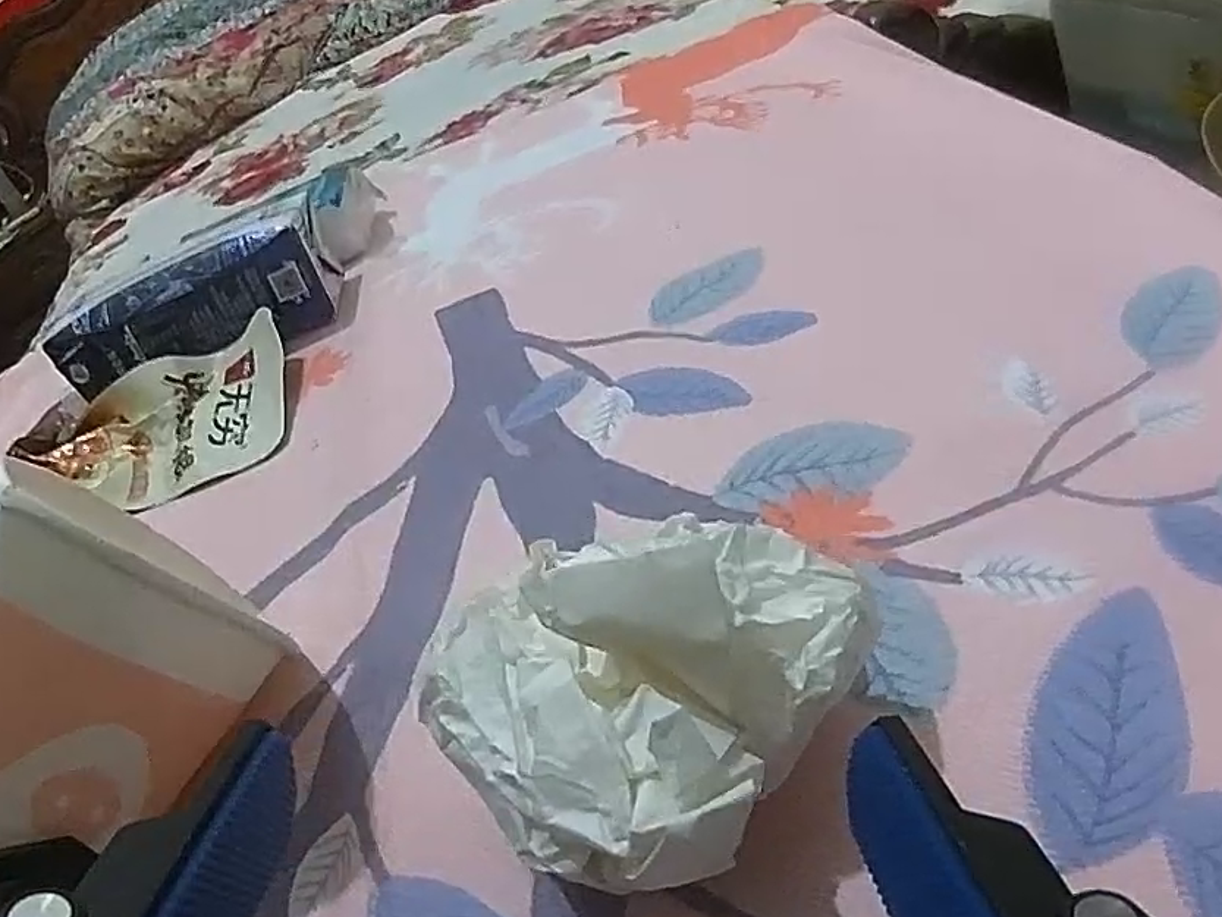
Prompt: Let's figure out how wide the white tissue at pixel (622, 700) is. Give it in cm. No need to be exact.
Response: Something like 5 centimetres.

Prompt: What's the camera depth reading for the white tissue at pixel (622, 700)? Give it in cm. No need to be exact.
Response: I'd say 12 centimetres.

